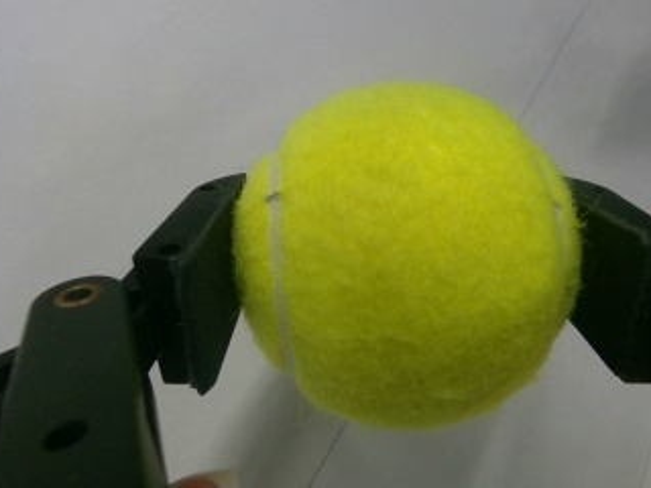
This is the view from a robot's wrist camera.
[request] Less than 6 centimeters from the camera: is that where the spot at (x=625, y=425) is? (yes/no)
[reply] No.
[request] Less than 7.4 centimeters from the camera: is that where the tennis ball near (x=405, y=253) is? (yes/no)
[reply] Yes.
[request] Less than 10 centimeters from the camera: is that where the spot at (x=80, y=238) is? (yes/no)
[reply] No.
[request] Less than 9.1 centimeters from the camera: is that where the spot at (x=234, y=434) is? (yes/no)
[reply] No.
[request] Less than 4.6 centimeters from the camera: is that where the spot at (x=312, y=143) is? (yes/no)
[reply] No.
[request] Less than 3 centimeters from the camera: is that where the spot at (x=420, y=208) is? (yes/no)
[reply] No.
